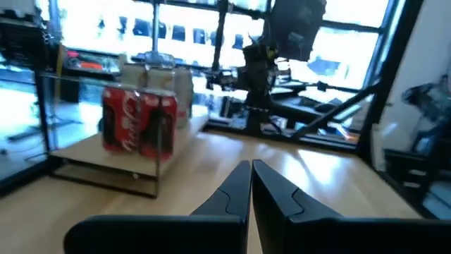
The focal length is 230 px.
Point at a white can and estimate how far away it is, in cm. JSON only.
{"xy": [160, 75], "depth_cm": 47.0}
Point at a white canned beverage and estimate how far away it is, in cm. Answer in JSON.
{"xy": [184, 88], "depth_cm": 57.7}
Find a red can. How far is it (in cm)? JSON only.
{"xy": [158, 101], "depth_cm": 36.6}
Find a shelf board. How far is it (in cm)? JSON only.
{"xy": [87, 151], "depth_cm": 41.9}
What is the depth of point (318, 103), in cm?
109.0
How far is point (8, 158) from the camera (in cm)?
201.1
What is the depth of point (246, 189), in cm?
7.4
